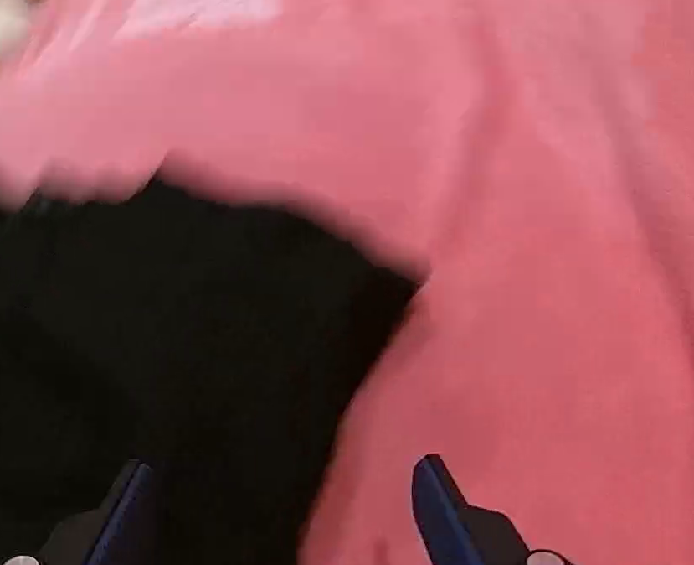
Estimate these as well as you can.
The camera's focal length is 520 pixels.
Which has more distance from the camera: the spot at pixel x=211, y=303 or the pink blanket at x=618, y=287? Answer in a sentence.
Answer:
Of the pink blanket at x=618, y=287 and the spot at pixel x=211, y=303, the more remote from the camera is the pink blanket at x=618, y=287.
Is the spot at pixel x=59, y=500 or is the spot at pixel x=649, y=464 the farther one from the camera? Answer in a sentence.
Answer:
In terms of distance to the camera, between the spot at pixel x=59, y=500 and the spot at pixel x=649, y=464 the larger belongs to the spot at pixel x=649, y=464.
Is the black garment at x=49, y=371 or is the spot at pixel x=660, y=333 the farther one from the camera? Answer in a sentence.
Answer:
Ranking the black garment at x=49, y=371 and the spot at pixel x=660, y=333 by depth, the farther comes out as the spot at pixel x=660, y=333.
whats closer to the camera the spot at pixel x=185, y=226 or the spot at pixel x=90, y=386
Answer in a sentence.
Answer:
Looking at the spot at pixel x=185, y=226 and the spot at pixel x=90, y=386, what sits nearer the lens is the spot at pixel x=90, y=386.
